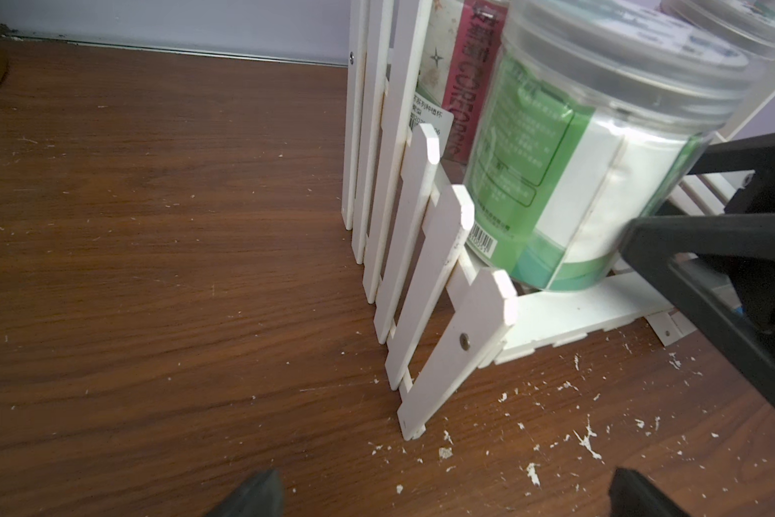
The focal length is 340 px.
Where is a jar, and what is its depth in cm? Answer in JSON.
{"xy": [615, 91], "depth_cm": 9.8}
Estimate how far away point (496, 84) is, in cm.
12.1
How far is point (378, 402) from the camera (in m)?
0.245
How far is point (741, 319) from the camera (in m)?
0.118
